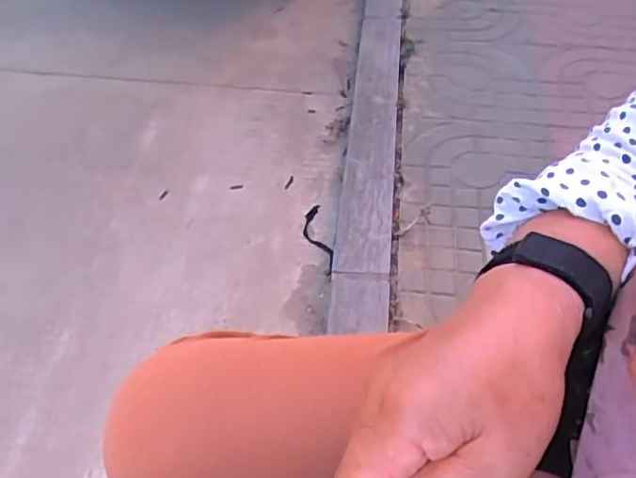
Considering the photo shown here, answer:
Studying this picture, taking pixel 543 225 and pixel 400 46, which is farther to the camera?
pixel 400 46

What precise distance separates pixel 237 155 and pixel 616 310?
3.814ft

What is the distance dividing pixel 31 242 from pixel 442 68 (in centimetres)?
106.2

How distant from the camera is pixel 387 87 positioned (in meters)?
1.300

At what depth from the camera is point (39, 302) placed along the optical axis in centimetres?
107.5

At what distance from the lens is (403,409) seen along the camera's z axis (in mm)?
226

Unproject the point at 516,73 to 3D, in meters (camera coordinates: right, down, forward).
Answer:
(0.491, -0.407, 1.323)

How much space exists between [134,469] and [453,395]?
0.232 m

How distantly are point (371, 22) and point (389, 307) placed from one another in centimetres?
96.5

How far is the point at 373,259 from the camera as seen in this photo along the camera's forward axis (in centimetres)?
95.9

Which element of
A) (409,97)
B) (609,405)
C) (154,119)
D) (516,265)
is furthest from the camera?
(154,119)

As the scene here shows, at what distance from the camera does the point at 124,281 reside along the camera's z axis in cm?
111.7

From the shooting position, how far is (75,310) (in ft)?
3.513

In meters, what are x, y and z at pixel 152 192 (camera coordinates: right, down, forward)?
(-0.396, -0.112, 1.288)

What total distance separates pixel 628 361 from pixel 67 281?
1096 mm

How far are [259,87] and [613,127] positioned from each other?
1.282 metres

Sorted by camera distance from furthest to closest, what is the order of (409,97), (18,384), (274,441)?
1. (409,97)
2. (18,384)
3. (274,441)

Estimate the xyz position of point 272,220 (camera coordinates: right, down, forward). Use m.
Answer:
(-0.102, -0.041, 1.200)

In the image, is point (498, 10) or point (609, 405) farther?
point (498, 10)

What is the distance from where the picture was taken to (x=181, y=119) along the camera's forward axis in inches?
55.44

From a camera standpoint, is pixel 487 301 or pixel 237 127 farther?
pixel 237 127

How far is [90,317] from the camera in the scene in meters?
1.061

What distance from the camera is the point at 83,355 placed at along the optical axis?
3.313 feet
